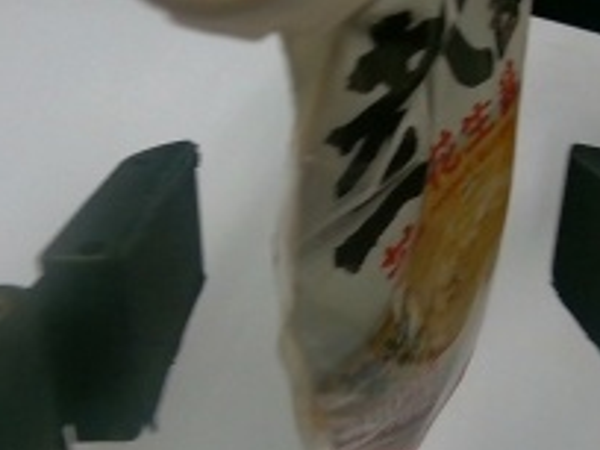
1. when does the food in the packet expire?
Can't tell, no expiry date is readable in this photo.
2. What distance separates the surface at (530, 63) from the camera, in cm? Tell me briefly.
Around 43.8 centimeters.
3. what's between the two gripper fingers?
A shiny packet with printed characters on it is between them.
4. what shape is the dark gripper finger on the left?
It's a chunky, angular block with flat faces and a slanted top edge.
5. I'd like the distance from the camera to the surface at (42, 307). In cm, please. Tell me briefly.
The depth is 7.8 centimeters.
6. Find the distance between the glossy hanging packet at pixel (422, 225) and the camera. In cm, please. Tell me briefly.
Somewhere near 10.7 centimeters.
